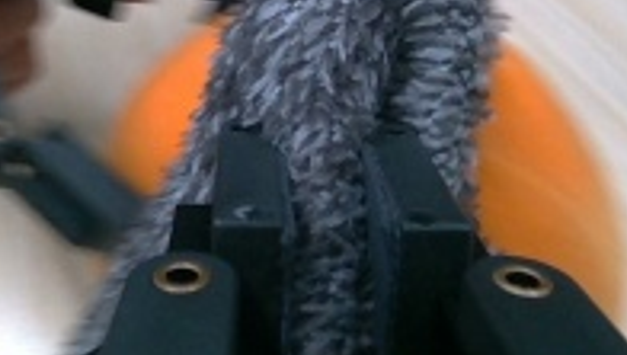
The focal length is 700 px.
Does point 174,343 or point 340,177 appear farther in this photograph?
point 340,177

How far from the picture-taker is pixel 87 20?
0.991 feet

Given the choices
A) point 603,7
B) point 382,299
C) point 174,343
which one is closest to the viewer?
point 174,343

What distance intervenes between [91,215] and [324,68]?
65 millimetres

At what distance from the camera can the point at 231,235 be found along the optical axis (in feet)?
0.238

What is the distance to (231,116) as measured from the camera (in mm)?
96

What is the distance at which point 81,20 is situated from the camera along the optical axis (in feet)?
0.990

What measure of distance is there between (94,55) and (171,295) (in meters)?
0.248

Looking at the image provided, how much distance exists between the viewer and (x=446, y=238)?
0.073 m

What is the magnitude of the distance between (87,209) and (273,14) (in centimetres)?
6.1

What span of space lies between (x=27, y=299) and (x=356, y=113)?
17.3cm

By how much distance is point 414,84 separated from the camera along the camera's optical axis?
0.106m

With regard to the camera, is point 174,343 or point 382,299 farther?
point 382,299

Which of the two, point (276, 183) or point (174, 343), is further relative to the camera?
point (276, 183)

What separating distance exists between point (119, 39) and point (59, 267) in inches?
4.36

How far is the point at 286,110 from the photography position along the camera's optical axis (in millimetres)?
92

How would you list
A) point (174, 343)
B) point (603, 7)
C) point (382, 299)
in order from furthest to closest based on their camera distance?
point (603, 7), point (382, 299), point (174, 343)

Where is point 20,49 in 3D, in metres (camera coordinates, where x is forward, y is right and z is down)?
(0.198, -0.088, -0.038)

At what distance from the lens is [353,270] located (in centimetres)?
8.7

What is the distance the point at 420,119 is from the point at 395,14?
0.017 m

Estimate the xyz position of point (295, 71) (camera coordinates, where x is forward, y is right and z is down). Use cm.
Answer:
(9.3, -0.3, -1.4)

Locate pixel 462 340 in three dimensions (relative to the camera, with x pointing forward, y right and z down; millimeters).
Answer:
(71, 14, 16)

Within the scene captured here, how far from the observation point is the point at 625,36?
308 mm
